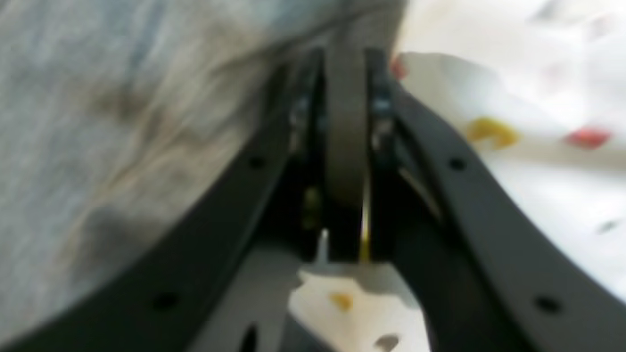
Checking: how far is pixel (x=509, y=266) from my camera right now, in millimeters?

63

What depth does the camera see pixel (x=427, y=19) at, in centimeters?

13.0

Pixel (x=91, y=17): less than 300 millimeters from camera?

Yes

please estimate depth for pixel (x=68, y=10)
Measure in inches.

6.1

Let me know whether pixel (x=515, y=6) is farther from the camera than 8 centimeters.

Yes

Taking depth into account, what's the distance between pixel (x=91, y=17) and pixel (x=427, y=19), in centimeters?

10.3

